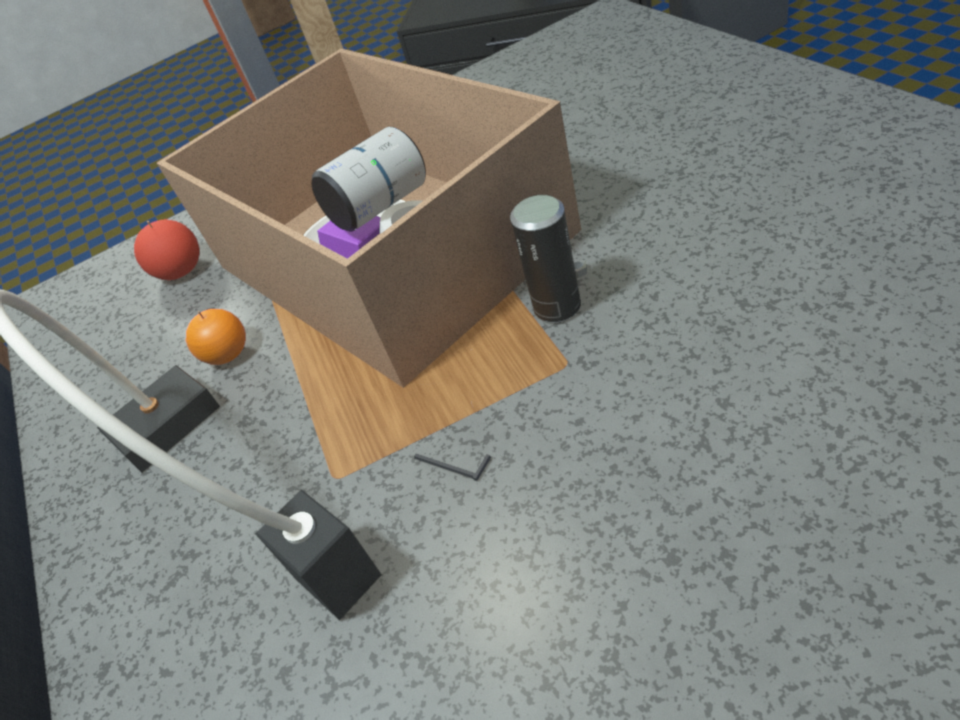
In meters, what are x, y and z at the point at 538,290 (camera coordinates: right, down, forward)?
(0.061, -0.072, 0.759)

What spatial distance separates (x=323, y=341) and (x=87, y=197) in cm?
235.2

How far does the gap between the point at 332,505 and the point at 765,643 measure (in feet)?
1.28

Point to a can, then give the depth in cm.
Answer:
[369,179], 77.4 cm

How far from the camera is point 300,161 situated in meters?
1.03

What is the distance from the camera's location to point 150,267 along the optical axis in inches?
38.64

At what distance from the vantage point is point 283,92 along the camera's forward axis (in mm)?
971

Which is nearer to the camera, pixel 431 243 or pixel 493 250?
pixel 431 243

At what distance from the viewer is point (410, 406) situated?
0.76 metres

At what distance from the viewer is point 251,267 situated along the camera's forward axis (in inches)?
35.58

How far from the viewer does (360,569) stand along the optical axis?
60.5cm

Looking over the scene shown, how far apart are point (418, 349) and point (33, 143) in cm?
326.3

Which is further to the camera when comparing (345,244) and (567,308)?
(345,244)

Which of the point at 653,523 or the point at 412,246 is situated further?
the point at 412,246

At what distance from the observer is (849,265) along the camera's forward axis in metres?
0.75

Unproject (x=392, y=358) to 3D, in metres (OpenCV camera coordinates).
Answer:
(-0.089, -0.002, 0.749)

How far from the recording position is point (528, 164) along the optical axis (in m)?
0.78

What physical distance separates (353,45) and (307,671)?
304.5 cm
